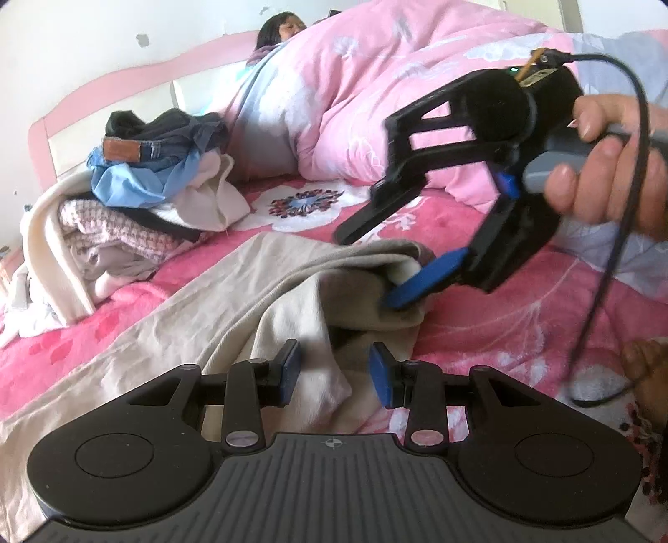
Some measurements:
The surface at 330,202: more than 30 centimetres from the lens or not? Yes
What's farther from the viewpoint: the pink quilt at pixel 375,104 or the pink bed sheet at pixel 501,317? Between the pink quilt at pixel 375,104 and the pink bed sheet at pixel 501,317, the more distant from the lens is the pink quilt.
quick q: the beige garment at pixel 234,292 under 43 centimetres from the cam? Yes
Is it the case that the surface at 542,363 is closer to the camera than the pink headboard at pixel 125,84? Yes
